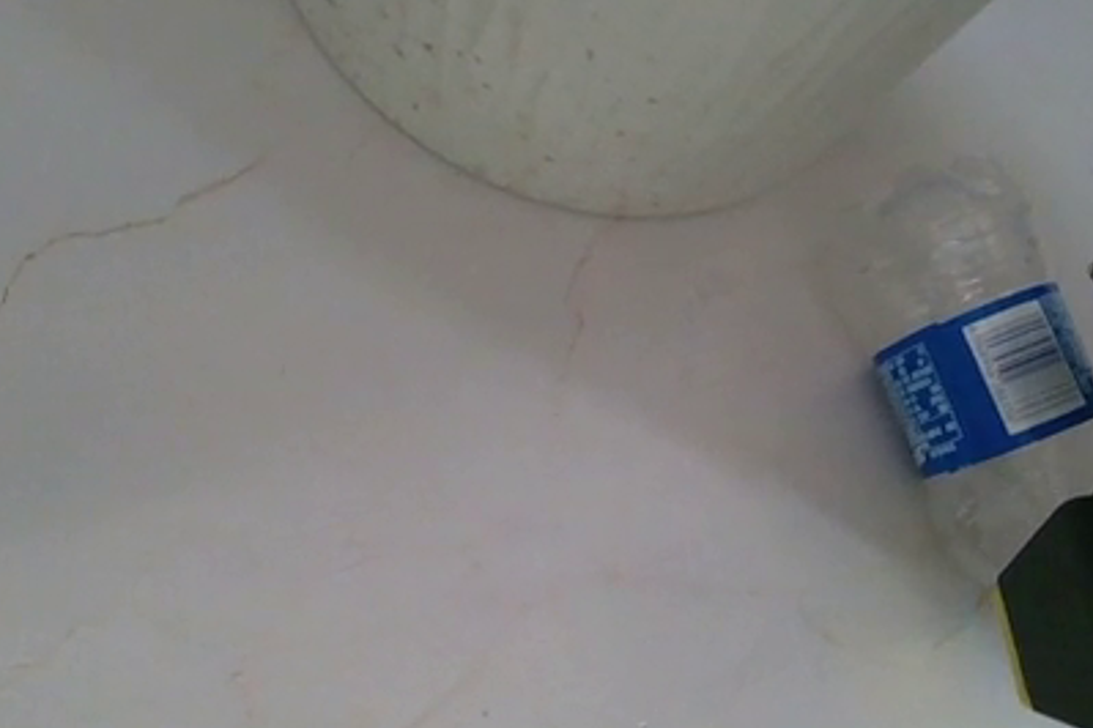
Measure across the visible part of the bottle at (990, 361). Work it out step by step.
Real span ≈ 5.4 cm
Edges: (891, 400), (1072, 329)
Span in the image = √((1072 − 891)² + (400 − 329)²) = 194 px
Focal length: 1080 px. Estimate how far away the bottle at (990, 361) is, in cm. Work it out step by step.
Depth = focal length × real span / span in the image = 1080 × 5.4 / 194 = 30.1 cm
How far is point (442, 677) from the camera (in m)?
0.293
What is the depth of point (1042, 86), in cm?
40.8
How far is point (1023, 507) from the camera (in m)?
0.354
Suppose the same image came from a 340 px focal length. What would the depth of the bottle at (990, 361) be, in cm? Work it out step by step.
Depth = focal length × real span / span in the image = 340 × 5.4 / 194 = 9.5 cm
